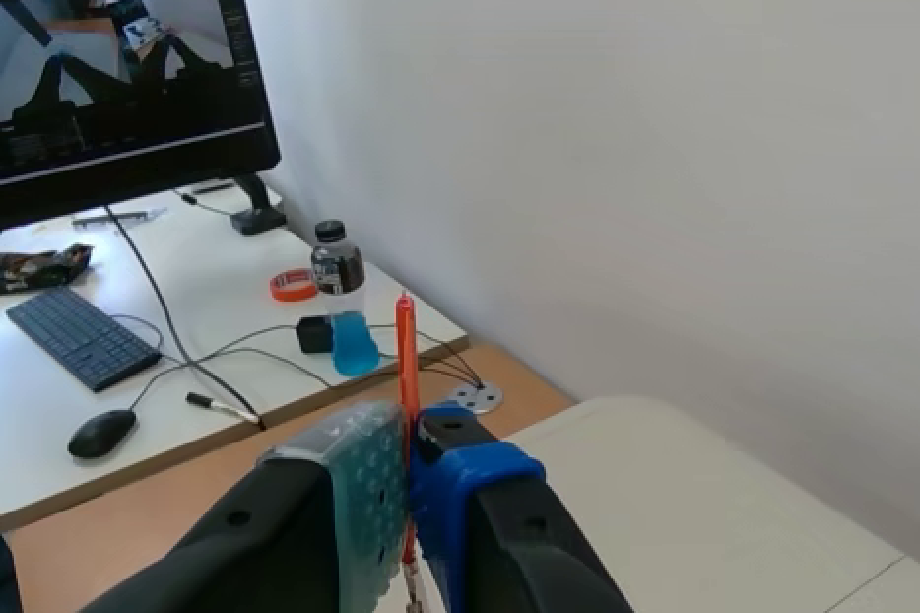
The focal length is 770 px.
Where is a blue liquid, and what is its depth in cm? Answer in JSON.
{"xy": [357, 355], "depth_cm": 114.9}
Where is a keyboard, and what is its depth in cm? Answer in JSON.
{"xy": [64, 322], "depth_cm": 133.1}
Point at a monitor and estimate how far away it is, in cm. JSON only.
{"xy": [28, 93], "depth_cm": 119.8}
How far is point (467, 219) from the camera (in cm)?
113.2
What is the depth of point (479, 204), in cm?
108.8
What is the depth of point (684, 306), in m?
0.823
